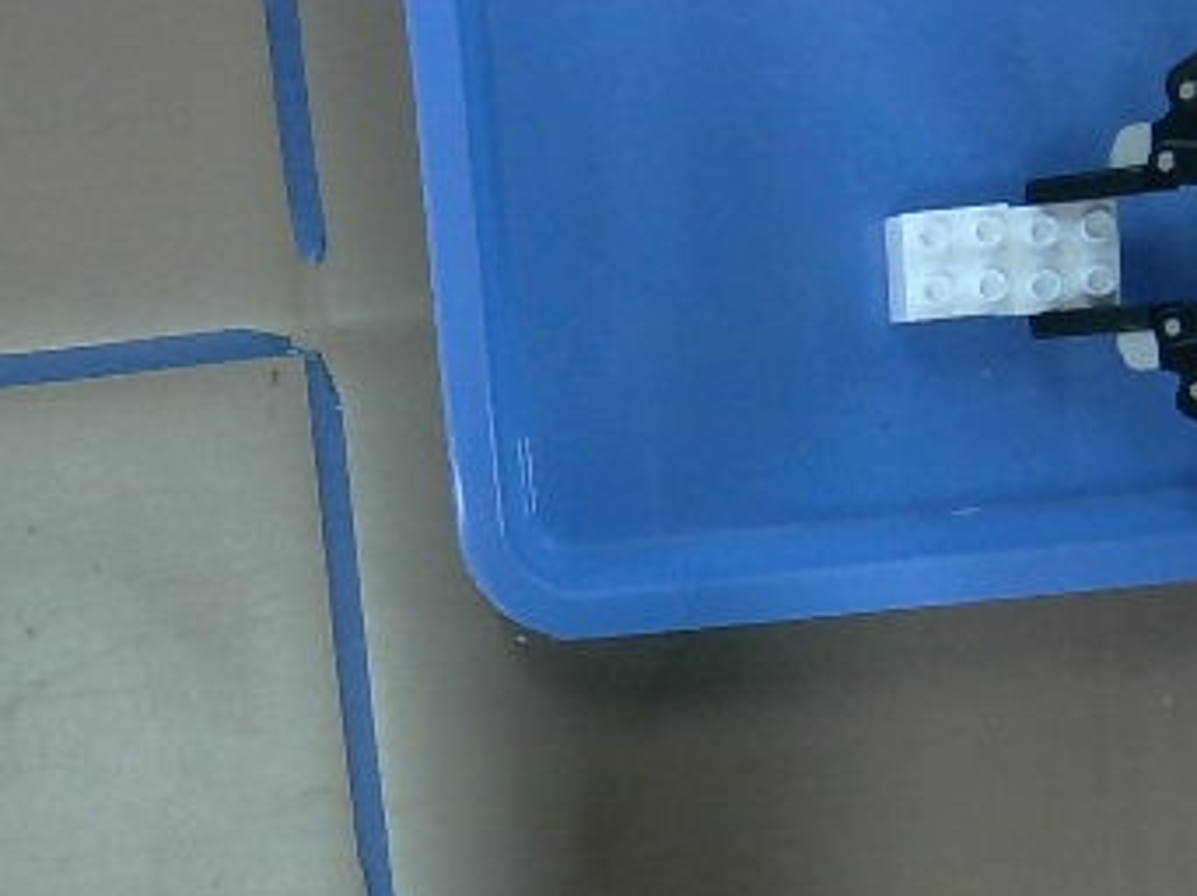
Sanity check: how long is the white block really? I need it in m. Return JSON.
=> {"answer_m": 0.067}
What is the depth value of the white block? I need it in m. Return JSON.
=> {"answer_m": 0.485}
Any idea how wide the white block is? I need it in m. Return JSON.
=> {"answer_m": 0.032}
